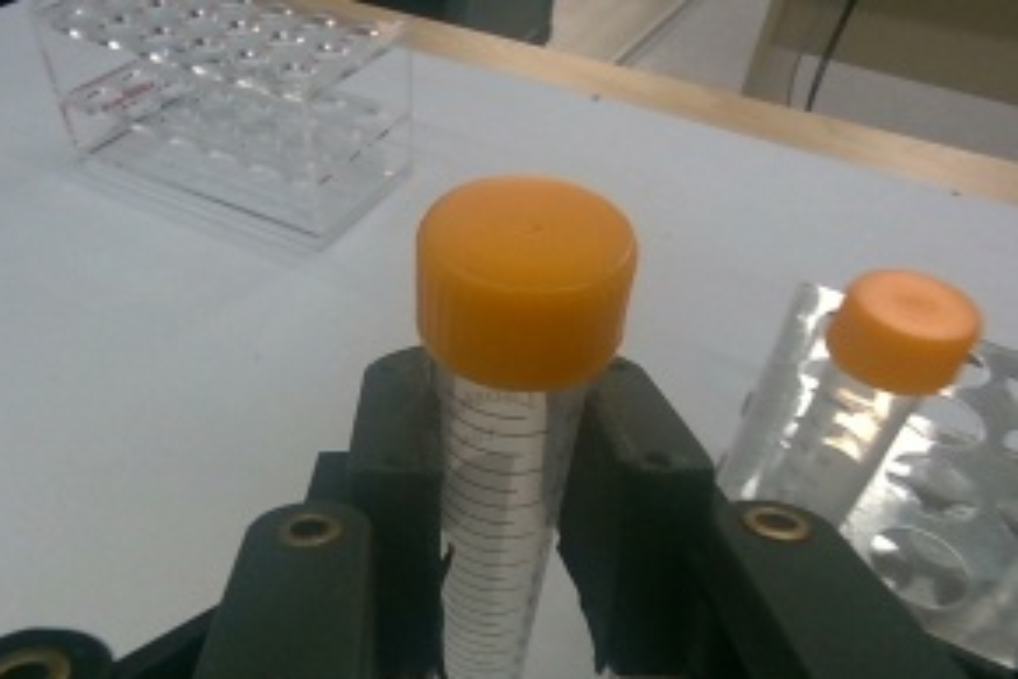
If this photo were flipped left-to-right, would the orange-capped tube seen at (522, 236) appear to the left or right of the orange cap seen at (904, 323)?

right

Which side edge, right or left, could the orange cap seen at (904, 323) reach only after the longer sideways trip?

left

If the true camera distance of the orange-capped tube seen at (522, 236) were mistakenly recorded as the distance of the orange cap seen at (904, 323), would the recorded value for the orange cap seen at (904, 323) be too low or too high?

too low

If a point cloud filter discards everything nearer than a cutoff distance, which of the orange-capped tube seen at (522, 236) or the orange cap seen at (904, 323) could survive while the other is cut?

the orange cap

